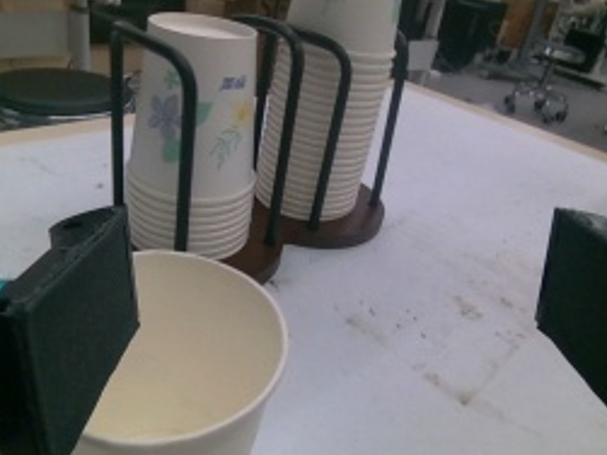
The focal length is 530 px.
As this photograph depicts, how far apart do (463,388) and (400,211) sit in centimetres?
18.0

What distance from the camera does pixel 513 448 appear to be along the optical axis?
22.9 cm

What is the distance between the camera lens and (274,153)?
1.107 ft

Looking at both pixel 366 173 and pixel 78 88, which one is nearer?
pixel 366 173

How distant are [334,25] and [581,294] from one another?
23.7cm

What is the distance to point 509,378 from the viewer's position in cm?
26.7

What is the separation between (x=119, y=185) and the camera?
29.2 cm

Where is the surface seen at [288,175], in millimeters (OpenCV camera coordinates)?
(-9, -33, 335)

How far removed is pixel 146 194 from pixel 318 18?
136 mm

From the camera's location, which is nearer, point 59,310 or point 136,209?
point 59,310

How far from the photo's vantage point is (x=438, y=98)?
761 millimetres

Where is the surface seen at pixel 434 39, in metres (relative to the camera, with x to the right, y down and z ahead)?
(0.695, -0.999, 2.815)

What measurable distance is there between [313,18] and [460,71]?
4064 mm

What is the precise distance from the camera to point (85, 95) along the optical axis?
113.5 cm

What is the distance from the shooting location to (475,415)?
0.242 m

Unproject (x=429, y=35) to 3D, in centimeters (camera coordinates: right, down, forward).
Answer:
(67.1, -102.8, 282.2)

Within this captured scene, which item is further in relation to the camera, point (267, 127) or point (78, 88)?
point (78, 88)

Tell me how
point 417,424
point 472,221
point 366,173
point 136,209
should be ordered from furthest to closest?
point 366,173, point 472,221, point 136,209, point 417,424

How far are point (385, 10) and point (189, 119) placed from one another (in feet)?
0.452

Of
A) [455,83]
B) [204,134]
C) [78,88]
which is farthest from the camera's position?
[455,83]

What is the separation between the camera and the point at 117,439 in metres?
0.104

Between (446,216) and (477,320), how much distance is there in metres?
0.130

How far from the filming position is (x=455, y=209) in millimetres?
434
